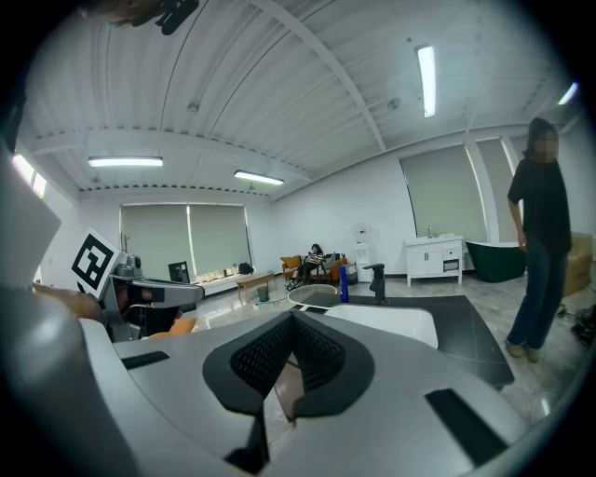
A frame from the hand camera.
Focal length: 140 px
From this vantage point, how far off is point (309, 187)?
3.7m
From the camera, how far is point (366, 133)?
2.0m
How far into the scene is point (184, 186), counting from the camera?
2.7m
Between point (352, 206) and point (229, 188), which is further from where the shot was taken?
Point (229, 188)
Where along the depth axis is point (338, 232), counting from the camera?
3.3m
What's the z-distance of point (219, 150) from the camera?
1.8m
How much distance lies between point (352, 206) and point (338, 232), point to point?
0.7m
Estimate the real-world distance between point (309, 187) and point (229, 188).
2.2m
